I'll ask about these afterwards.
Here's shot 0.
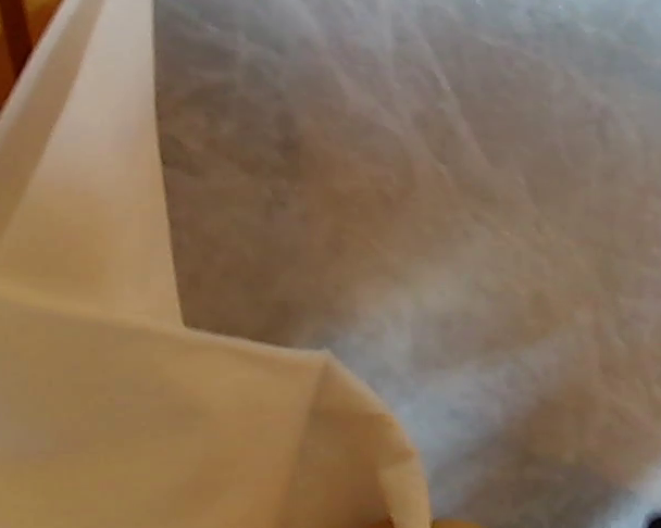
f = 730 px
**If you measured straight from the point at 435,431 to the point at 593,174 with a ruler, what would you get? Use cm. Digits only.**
6.5

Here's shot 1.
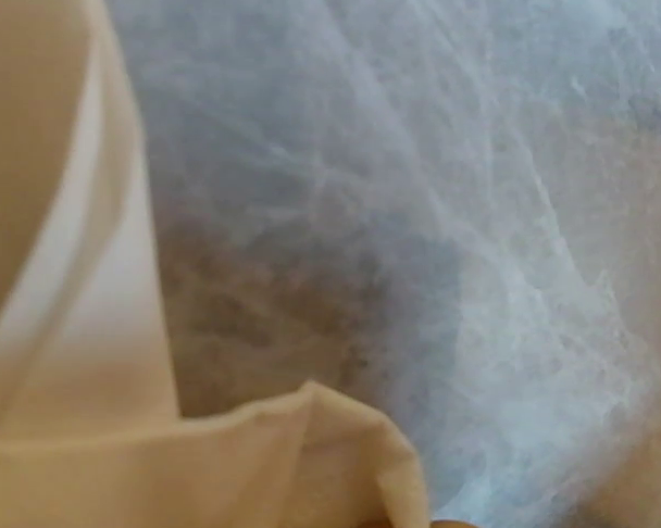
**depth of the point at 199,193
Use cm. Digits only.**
6.6

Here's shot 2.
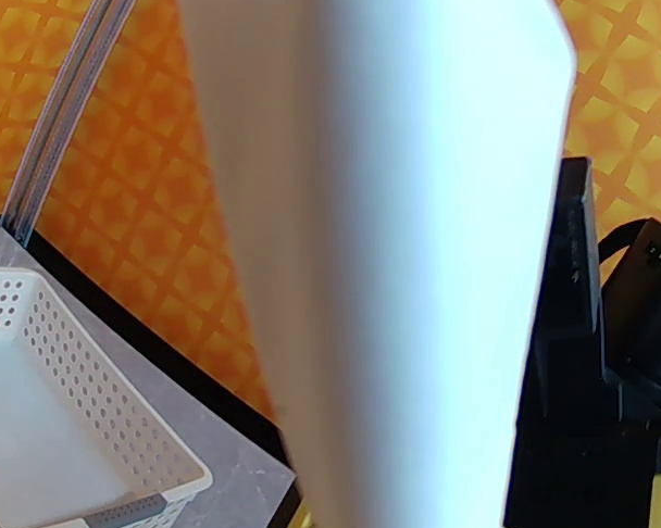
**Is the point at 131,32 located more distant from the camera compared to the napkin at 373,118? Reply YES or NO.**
YES

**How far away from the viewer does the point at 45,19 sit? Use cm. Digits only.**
77.2

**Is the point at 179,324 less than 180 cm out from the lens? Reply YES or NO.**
YES

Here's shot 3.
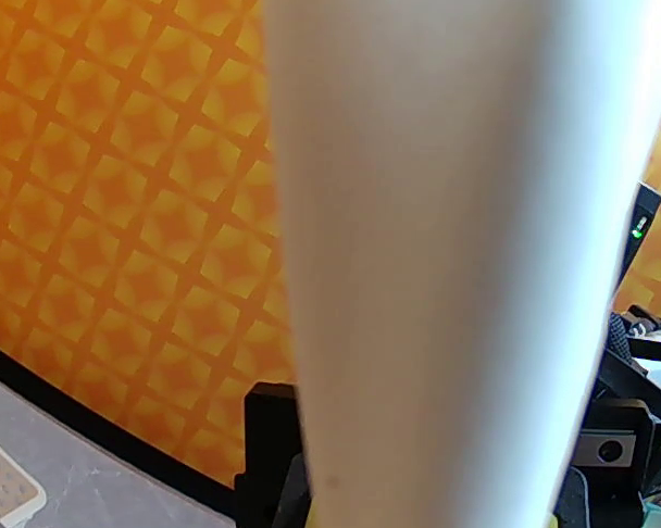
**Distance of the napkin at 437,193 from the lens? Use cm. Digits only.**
4.4

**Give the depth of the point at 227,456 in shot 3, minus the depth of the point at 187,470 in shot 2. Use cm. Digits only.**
22.6

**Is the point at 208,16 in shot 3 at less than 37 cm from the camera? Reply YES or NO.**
NO

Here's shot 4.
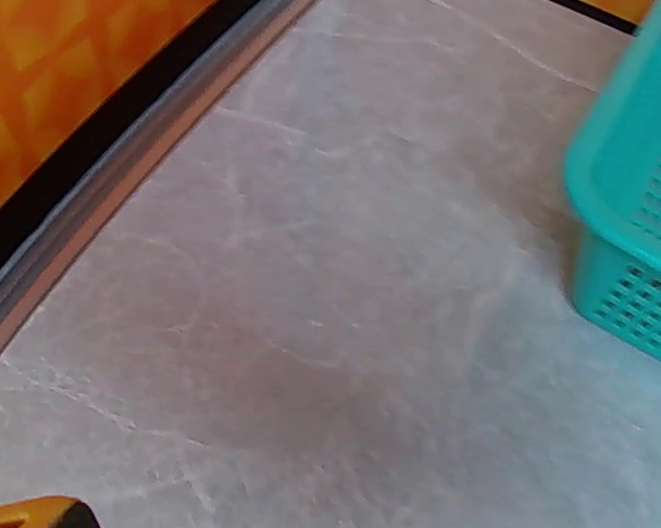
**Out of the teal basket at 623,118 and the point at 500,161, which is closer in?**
teal basket at 623,118

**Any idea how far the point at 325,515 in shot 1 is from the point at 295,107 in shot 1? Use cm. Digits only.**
4.8

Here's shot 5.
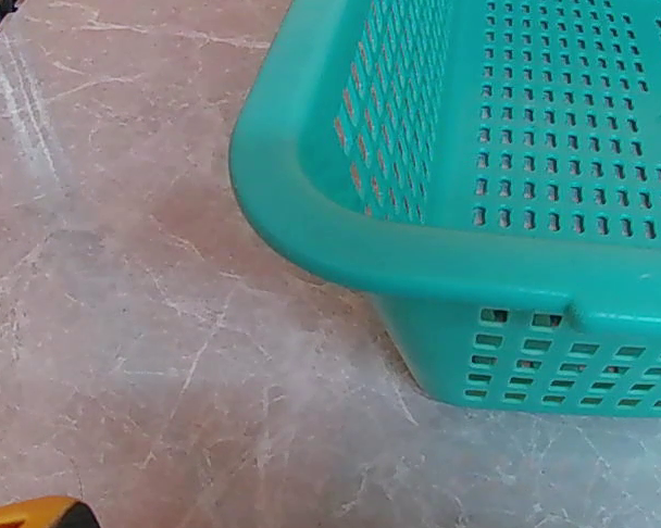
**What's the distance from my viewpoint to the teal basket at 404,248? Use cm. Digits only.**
11.8

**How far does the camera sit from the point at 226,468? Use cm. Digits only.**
20.5

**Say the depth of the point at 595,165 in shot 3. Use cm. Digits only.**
4.1

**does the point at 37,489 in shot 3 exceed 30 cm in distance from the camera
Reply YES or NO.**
YES

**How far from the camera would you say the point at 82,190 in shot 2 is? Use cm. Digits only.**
90.9

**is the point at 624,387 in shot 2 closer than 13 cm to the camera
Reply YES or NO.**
NO

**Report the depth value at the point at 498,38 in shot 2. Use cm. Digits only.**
4.1

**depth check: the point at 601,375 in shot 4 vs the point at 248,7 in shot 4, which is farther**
point at 248,7 in shot 4

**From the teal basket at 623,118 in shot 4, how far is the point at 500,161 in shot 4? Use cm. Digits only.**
10.5

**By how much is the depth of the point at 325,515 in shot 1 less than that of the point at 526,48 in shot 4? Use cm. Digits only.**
41.7

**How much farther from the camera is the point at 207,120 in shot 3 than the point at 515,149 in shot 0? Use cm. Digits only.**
58.5

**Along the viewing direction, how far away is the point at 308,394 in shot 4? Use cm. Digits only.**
33.7

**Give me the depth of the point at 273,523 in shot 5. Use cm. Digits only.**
19.3

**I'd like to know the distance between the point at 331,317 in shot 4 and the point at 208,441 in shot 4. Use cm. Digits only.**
8.9

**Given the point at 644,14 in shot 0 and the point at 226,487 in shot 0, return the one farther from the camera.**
point at 644,14 in shot 0

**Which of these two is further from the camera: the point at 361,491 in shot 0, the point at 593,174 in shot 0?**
point at 593,174 in shot 0

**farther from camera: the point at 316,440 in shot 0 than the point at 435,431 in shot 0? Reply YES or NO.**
NO

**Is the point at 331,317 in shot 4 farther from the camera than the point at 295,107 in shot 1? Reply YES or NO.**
YES

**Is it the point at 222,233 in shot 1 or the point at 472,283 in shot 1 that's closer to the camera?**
point at 222,233 in shot 1

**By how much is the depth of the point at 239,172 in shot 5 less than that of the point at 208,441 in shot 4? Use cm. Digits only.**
18.8

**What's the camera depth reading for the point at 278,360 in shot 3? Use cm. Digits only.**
77.4

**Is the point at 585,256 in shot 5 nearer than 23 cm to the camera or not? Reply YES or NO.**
YES

